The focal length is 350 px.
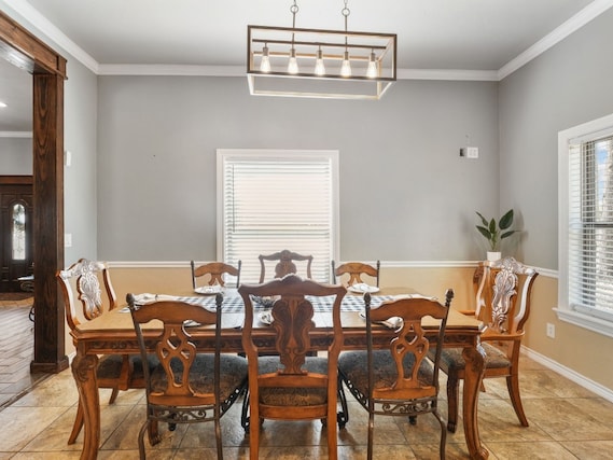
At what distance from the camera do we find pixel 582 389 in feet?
9.60

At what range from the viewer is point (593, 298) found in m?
2.99

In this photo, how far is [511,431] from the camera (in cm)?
232

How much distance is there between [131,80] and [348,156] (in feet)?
8.20

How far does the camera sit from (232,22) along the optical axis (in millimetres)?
3005

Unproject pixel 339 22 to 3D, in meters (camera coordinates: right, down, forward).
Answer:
(0.28, -1.79, 3.07)

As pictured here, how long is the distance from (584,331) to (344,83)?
323cm

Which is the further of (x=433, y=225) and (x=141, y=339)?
(x=433, y=225)

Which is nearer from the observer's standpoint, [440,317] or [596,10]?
[440,317]

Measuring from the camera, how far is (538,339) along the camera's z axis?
3.52 m

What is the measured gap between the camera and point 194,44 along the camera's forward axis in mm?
3355

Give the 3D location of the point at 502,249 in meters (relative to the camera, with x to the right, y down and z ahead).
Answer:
(2.16, 0.21, 3.99)

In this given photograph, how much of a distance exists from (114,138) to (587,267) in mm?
4661

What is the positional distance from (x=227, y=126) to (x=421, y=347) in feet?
9.92

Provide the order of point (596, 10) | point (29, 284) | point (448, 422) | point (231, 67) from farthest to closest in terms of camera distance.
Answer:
point (29, 284), point (231, 67), point (596, 10), point (448, 422)

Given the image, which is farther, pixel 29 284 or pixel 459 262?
pixel 29 284

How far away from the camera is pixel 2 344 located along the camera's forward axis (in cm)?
377

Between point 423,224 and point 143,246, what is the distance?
3107 mm

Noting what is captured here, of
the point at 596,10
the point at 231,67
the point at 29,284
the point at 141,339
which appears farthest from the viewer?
the point at 29,284

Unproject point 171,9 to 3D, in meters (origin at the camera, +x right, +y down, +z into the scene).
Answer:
(-1.09, -1.78, 2.81)

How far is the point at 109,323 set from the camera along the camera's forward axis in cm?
192

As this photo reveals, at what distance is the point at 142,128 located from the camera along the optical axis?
3784 millimetres

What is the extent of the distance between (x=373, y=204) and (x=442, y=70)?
1.66m
